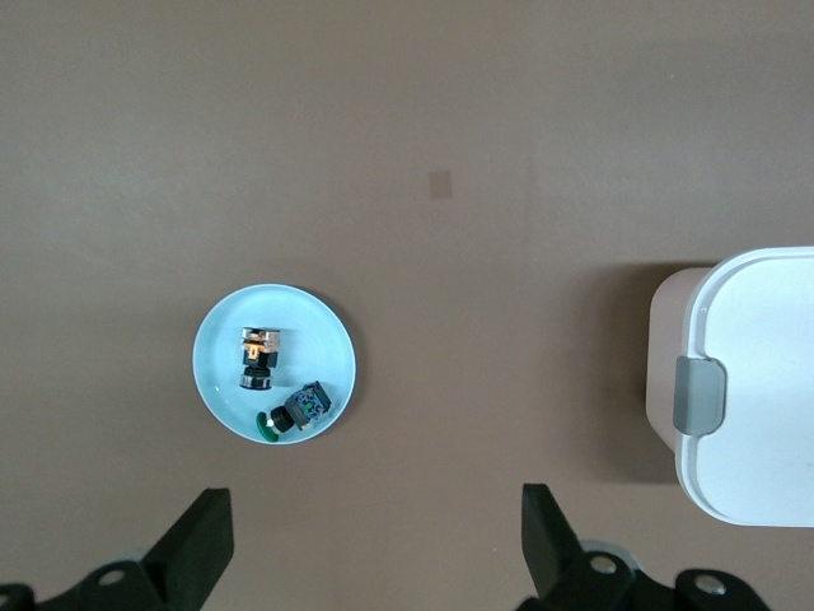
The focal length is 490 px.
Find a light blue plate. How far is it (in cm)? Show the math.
Pixel: (220, 343)
Opposite edges: (192, 364), (356, 364)
Span in pixels = 356 - 192 = 164 px
Real span ≈ 18.8 cm
Depth = focal length × real span / span in pixels = 490 × 18.8 / 164 = 56.2 cm
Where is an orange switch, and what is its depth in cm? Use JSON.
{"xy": [258, 358], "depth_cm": 52.9}
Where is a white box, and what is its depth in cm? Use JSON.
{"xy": [763, 382], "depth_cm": 39.7}
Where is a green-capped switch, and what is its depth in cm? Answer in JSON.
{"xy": [296, 411], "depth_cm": 54.5}
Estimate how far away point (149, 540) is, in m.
0.612
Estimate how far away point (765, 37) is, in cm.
50.1
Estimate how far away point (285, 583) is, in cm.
61.2
